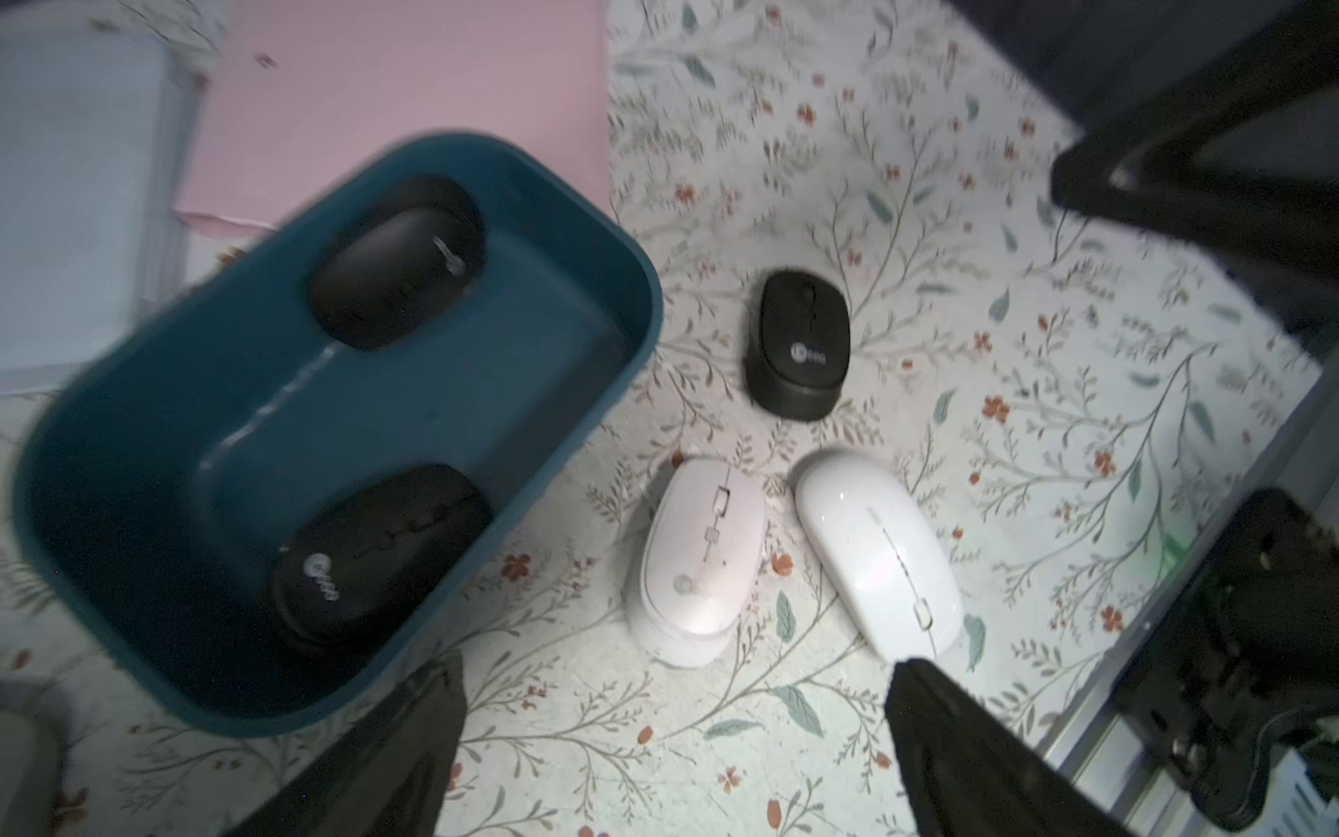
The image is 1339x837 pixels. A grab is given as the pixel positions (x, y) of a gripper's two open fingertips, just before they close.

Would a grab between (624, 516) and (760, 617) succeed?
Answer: Yes

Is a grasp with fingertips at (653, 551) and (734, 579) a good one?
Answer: No

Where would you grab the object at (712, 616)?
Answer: [[629, 520], [764, 592]]

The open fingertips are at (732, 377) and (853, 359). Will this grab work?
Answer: Yes

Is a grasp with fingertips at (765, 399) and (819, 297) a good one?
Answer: No

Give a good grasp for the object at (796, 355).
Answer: [[732, 326], [854, 365]]

